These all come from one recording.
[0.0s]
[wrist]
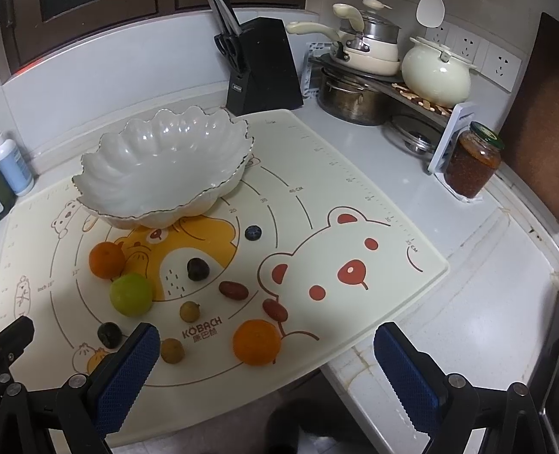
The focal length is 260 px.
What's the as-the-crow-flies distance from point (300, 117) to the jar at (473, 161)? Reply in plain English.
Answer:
The Euclidean distance from point (300, 117) to the jar at (473, 161) measures 15.5 inches.
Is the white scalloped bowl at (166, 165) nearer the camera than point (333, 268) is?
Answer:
No.
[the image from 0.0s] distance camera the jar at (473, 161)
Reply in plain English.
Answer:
The depth of the jar at (473, 161) is 15.5 inches.
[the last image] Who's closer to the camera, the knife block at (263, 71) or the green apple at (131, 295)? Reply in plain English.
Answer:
Weighing the knife block at (263, 71) against the green apple at (131, 295) for camera distance, the nearer is the green apple.
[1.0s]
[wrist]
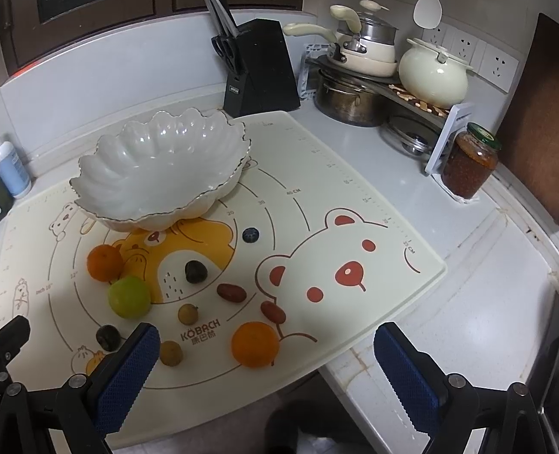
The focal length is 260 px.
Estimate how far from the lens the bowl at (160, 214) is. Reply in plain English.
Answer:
The depth of the bowl at (160, 214) is 10.5 inches.
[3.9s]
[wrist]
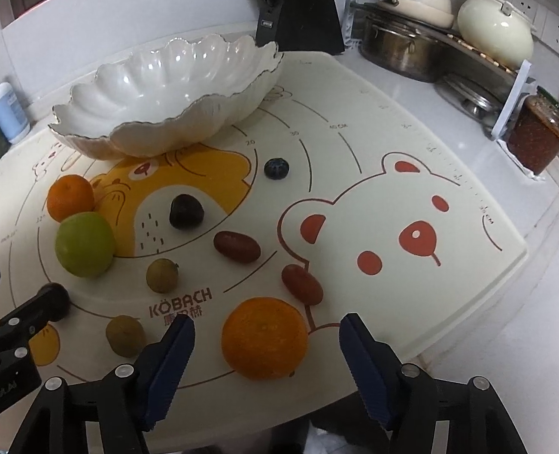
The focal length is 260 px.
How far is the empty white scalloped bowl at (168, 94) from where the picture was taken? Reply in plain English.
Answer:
Along the camera's viewing axis, the empty white scalloped bowl at (168, 94) is 12.4 inches out.
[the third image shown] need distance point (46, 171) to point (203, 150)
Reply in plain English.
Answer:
The 3D distance between point (46, 171) and point (203, 150) comes to 9.1 inches.
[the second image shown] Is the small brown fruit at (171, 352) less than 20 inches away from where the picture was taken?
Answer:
Yes.
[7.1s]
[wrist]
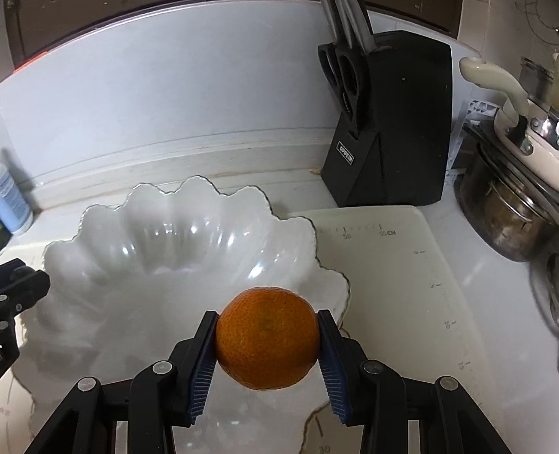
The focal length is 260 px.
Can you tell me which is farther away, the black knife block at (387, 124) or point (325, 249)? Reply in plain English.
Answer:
Seen from the camera, of the black knife block at (387, 124) and point (325, 249) the further one is point (325, 249).
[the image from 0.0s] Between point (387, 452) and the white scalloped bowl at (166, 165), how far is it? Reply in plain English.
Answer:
From the white scalloped bowl at (166, 165) to point (387, 452) it is 20.2 inches.
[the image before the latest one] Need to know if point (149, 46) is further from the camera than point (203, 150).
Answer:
Yes.
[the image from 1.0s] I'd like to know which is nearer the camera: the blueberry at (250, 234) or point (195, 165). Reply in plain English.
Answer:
Measured from the camera, the closer of the blueberry at (250, 234) and point (195, 165) is the blueberry at (250, 234).
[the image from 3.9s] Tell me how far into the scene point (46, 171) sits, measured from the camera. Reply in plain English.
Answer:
The depth at point (46, 171) is 9.5 inches.
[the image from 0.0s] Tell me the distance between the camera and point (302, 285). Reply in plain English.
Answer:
The camera sees point (302, 285) at a depth of 11.8 inches.
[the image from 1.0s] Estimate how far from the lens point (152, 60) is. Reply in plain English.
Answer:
The distance from the camera to point (152, 60) is 17.2 inches.
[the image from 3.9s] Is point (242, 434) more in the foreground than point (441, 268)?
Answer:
Yes.
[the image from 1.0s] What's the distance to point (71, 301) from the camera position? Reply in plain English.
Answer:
Point (71, 301) has a depth from the camera of 9.9 inches.
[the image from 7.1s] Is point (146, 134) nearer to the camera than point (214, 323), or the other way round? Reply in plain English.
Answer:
Of point (214, 323) and point (146, 134), the shallower in depth is point (214, 323).
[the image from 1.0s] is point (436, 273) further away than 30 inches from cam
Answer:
No.
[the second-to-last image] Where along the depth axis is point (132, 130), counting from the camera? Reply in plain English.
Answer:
Relative to the camera, point (132, 130) sits at a depth of 6.5 inches.
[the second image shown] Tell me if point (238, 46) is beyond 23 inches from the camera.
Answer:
No.
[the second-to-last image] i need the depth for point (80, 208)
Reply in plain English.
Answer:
Point (80, 208) sits 7.0 inches from the camera.
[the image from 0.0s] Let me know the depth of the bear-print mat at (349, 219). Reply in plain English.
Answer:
From where the picture was taken, the bear-print mat at (349, 219) is about 14.9 inches away.
